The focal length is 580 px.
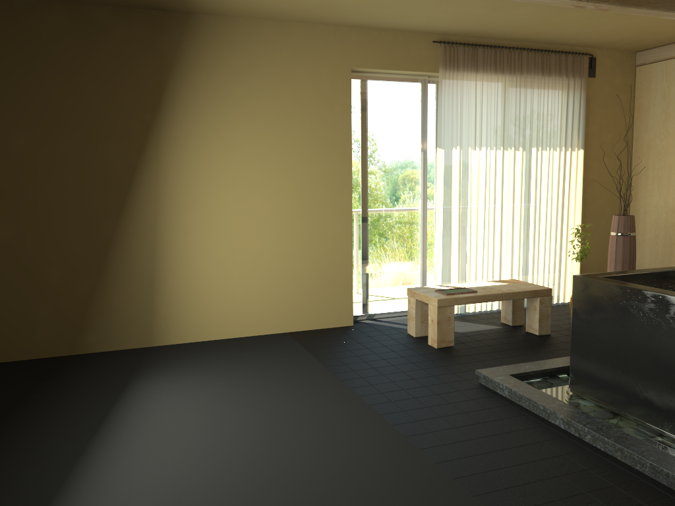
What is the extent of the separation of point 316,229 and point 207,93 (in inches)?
57.3

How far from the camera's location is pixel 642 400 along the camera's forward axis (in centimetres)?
309

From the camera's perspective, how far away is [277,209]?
16.5 ft

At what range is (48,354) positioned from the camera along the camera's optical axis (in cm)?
450

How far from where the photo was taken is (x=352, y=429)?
3.15 m

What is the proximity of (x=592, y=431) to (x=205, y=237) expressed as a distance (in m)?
3.20

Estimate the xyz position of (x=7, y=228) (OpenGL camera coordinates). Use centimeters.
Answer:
(-244, 12, -432)

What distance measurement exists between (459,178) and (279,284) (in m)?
2.00

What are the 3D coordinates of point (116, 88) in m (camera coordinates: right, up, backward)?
(-1.70, 1.19, -4.48)

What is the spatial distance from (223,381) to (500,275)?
3.14 meters

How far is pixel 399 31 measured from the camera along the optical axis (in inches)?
207

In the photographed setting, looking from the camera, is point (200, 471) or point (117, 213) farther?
point (117, 213)

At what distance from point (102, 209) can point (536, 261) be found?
164 inches

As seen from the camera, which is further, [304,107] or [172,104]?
[304,107]

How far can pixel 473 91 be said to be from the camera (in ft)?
18.2

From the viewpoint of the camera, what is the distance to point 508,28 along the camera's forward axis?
5.18 metres

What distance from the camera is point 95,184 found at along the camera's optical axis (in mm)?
4494

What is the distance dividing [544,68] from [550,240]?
5.67ft

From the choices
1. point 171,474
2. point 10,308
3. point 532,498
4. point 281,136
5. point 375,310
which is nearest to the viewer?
point 532,498

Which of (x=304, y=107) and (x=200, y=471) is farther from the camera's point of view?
(x=304, y=107)

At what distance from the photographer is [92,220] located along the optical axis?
4514 mm

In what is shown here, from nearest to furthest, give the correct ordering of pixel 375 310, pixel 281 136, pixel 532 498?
1. pixel 532 498
2. pixel 281 136
3. pixel 375 310

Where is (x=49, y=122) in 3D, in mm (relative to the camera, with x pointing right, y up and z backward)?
(-2139, 902, -4345)
